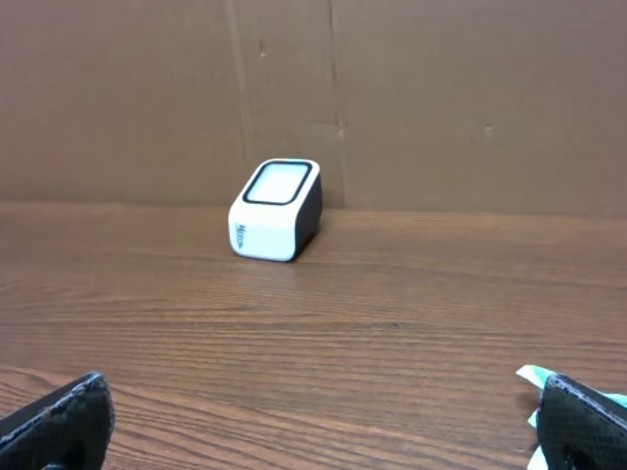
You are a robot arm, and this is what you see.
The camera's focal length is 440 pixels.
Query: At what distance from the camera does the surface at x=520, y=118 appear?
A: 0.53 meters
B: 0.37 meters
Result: A
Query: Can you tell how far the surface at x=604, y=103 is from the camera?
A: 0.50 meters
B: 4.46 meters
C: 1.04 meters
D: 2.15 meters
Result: A
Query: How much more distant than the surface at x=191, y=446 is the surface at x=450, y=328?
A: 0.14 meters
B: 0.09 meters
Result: B
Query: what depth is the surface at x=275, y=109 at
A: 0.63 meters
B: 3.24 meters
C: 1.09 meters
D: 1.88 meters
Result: A
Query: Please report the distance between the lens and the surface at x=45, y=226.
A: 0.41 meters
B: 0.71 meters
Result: B
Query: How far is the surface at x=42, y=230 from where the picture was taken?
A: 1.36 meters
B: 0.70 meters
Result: B
